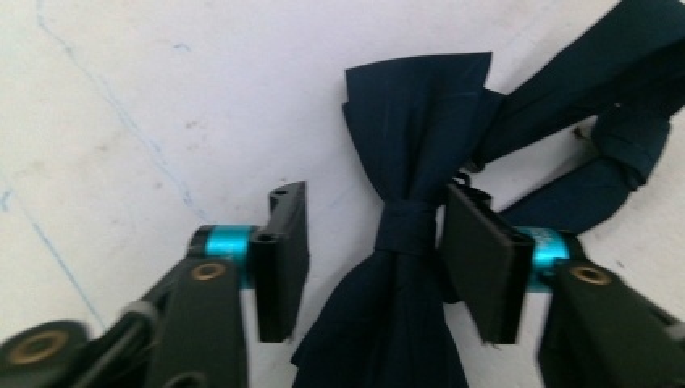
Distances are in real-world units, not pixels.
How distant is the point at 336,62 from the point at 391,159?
0.06 m

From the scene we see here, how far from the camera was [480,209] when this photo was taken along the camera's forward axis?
0.08 m

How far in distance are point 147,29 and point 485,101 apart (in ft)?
0.46

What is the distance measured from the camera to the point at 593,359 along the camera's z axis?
0.162 feet

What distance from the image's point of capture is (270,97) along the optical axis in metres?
0.14

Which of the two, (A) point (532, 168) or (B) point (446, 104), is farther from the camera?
(A) point (532, 168)

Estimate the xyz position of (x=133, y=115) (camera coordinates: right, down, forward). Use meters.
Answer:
(-0.086, -0.032, 0.143)

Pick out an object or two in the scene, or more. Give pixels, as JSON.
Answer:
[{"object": "navy cloth bow tie", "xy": [412, 219]}]

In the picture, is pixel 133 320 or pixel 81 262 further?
pixel 81 262

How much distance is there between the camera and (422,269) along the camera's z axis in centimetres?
9.0

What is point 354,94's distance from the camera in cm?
10.9

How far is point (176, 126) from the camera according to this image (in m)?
0.14

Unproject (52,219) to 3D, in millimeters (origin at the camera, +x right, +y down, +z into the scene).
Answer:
(-117, 10, 140)

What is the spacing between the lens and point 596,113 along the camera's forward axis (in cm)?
10.2

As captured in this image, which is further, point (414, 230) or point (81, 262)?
point (81, 262)

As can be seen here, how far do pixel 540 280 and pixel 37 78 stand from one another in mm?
203

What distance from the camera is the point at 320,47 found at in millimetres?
138

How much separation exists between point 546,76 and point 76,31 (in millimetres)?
188
